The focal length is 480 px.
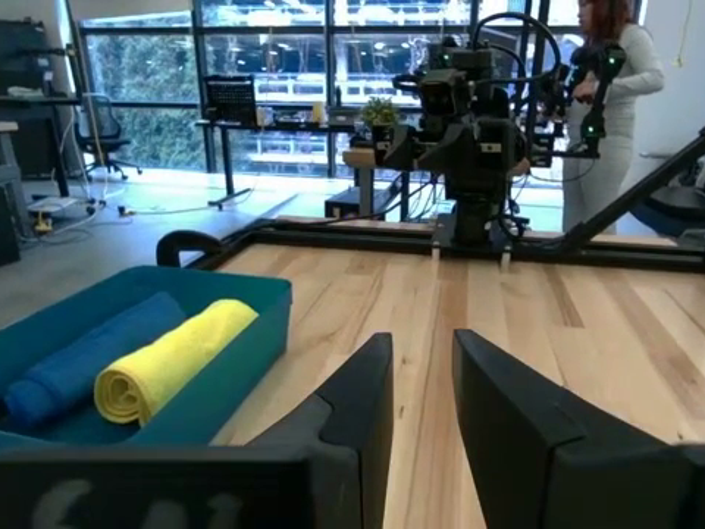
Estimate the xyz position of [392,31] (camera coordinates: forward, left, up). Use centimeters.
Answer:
(333.9, -28.8, 163.7)

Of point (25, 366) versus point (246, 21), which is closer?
point (25, 366)

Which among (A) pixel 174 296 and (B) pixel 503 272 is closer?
(A) pixel 174 296

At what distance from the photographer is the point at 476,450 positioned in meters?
0.09

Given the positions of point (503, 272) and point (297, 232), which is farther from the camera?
point (297, 232)

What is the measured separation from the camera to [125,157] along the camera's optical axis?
4.26 m

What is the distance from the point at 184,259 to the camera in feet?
2.35

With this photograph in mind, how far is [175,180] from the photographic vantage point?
428.0 cm

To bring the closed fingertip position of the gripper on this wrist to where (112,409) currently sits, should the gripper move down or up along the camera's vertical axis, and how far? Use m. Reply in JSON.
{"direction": "down", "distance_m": 0.086}

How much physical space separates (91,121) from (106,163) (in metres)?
0.36

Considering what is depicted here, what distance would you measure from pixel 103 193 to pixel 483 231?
13.932 feet

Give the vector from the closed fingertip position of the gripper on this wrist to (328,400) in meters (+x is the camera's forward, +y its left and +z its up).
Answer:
(-0.038, 0.019, 0.000)

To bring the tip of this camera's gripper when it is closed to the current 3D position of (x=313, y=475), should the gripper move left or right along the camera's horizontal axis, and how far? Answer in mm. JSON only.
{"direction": "left", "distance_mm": 18}

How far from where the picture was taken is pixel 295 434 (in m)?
0.06

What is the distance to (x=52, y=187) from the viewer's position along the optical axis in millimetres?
4170

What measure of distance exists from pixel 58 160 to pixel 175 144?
90.7cm

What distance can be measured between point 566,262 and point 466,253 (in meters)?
0.15

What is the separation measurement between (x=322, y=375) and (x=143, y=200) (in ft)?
13.27

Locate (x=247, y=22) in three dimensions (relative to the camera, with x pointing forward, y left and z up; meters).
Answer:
(3.595, 0.780, 1.805)

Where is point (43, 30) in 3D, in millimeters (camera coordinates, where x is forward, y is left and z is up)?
(3876, 2445, 1857)

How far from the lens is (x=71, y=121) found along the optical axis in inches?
160.33

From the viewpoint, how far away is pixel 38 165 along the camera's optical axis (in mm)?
4006

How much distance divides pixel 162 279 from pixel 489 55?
476mm

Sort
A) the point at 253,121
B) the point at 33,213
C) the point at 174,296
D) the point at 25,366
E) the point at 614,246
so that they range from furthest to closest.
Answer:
1. the point at 33,213
2. the point at 253,121
3. the point at 614,246
4. the point at 174,296
5. the point at 25,366

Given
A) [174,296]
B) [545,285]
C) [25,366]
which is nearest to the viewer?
[25,366]

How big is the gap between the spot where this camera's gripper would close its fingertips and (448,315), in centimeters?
45.2

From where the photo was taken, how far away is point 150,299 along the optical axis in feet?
1.51
